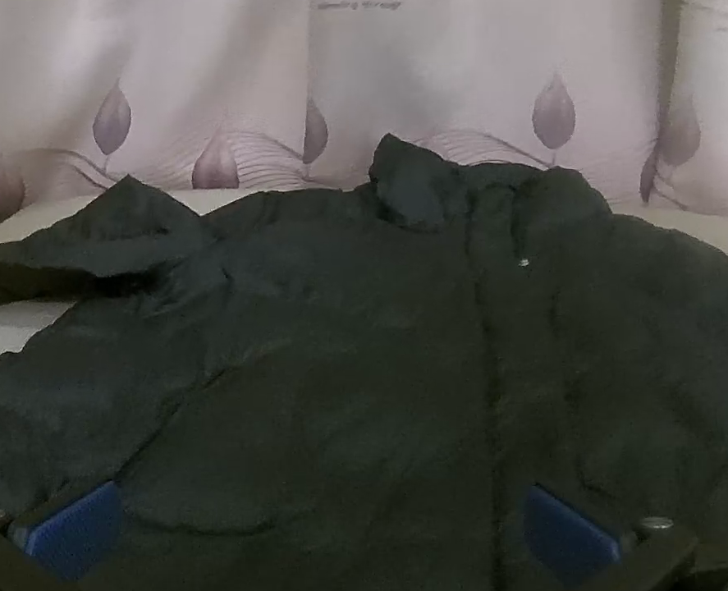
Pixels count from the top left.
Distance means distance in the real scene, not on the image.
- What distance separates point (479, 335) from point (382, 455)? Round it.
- 14 centimetres
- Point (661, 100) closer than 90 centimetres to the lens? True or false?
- true
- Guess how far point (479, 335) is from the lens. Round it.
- 42 centimetres
